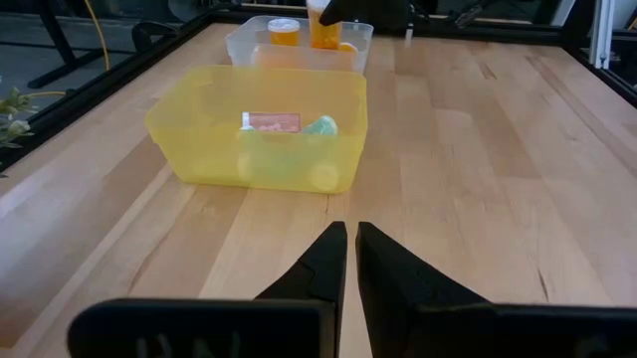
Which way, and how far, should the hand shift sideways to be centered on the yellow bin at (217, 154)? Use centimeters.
Should be 10.1 centimeters left.
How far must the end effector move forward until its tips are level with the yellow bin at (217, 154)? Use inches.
Estimated 6.8 inches.
